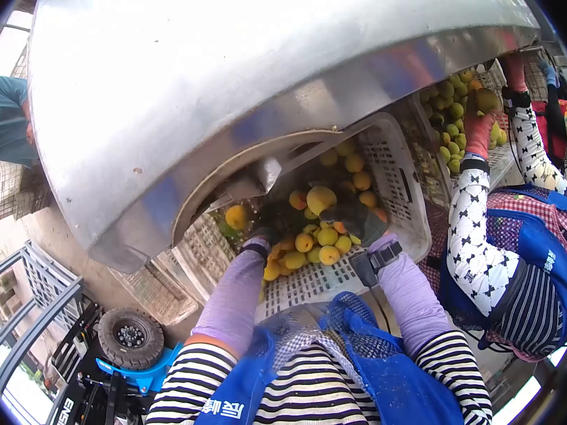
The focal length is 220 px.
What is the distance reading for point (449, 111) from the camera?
22.45 inches

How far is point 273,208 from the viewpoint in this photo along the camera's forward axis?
0.667 meters

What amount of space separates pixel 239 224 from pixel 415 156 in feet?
1.733

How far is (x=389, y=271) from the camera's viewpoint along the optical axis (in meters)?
0.353

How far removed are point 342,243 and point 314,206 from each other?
265 mm

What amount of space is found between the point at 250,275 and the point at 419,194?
1.292ft

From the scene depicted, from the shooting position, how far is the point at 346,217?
360mm

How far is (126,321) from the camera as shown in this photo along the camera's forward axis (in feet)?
4.950

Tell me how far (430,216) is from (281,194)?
18.90 inches

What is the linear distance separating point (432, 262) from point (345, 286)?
25.1cm

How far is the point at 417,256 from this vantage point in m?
0.444

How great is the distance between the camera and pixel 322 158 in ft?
1.999

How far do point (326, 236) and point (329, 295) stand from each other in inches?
7.10

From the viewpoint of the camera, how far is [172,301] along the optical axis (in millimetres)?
1221

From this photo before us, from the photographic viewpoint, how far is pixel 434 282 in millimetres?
467

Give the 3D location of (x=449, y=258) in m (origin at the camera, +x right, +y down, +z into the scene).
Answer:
(0.318, 0.087, 0.317)

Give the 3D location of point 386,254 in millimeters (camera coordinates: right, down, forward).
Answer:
(186, 76, 356)

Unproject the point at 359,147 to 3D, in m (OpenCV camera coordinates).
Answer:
(0.218, -0.185, 0.575)
